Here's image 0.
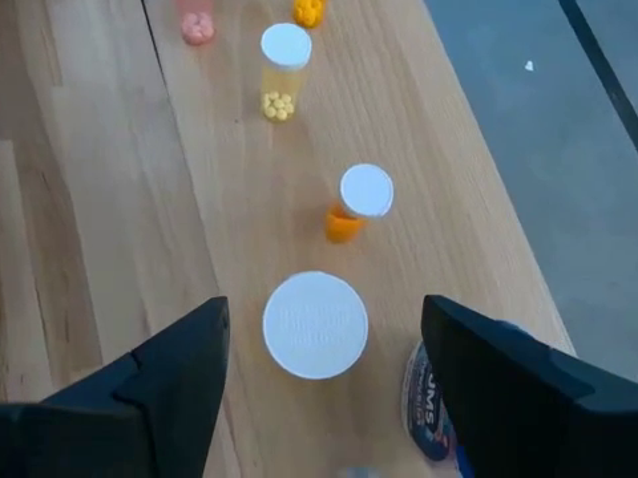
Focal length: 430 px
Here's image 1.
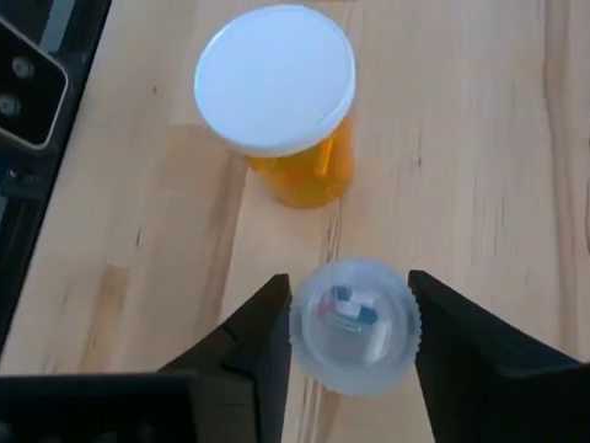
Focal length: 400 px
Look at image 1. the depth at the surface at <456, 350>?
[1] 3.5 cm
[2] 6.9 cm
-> [2] 6.9 cm
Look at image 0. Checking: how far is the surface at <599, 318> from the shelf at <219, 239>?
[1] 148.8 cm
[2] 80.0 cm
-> [1] 148.8 cm
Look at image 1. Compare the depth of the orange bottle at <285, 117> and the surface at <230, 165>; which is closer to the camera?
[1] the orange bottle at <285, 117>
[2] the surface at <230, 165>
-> [1] the orange bottle at <285, 117>
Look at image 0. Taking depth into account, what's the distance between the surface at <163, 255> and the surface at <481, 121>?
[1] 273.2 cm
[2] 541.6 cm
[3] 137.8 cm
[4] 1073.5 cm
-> [3] 137.8 cm
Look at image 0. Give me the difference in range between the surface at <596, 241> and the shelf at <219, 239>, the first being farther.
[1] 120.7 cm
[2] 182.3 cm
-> [1] 120.7 cm
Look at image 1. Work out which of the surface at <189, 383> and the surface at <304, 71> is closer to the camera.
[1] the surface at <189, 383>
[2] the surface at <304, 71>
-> [1] the surface at <189, 383>
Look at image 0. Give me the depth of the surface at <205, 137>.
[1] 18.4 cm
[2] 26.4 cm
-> [2] 26.4 cm
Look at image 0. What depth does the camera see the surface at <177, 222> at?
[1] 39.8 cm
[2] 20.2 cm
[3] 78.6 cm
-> [1] 39.8 cm
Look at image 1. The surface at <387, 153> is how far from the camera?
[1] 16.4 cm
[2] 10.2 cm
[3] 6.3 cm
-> [1] 16.4 cm
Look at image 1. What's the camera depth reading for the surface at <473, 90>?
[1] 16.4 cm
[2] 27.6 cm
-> [1] 16.4 cm
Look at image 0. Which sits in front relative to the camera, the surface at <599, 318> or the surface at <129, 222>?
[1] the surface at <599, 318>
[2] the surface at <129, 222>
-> [2] the surface at <129, 222>
